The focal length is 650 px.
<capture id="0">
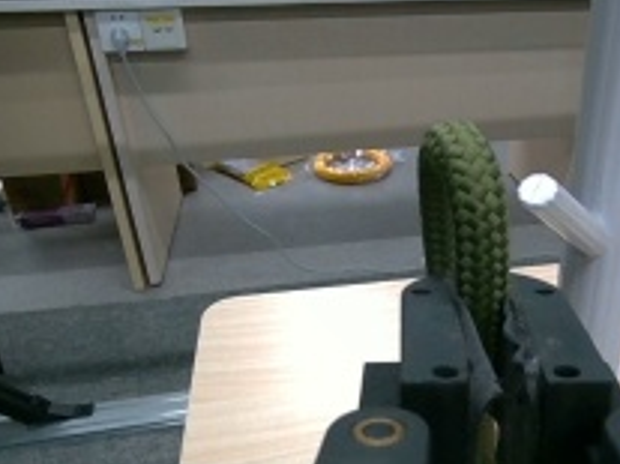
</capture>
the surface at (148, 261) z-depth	174 centimetres
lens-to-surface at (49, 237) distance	208 centimetres
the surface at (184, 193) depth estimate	229 centimetres
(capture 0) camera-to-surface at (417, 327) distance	9 centimetres
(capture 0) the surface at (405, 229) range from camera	201 centimetres
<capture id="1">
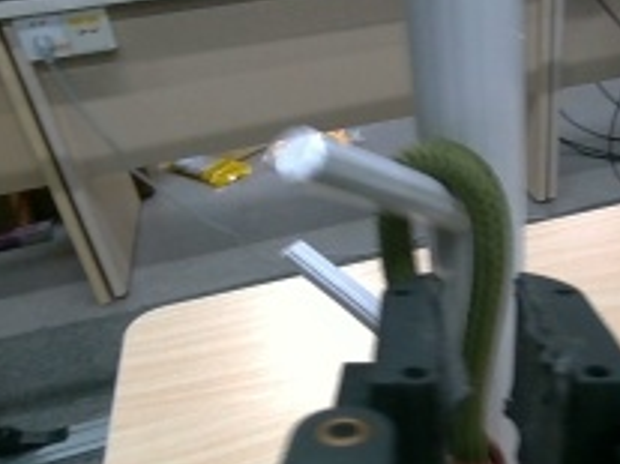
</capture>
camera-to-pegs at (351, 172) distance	9 centimetres
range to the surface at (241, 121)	162 centimetres
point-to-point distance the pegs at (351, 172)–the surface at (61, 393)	149 centimetres
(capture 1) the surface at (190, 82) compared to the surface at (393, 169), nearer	the surface at (393, 169)
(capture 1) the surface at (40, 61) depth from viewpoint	145 centimetres
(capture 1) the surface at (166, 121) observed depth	158 centimetres
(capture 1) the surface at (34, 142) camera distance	151 centimetres
